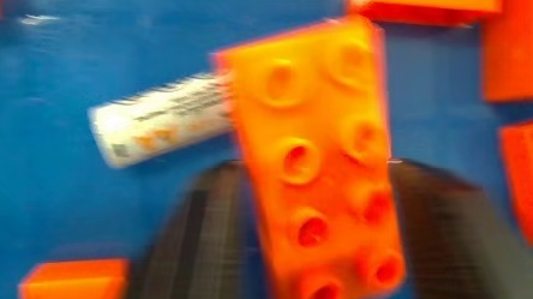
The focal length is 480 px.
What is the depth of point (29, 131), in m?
0.123
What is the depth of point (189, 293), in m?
0.065
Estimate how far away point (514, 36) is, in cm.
12.5
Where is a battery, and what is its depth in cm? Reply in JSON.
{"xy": [163, 119], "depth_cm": 11.6}
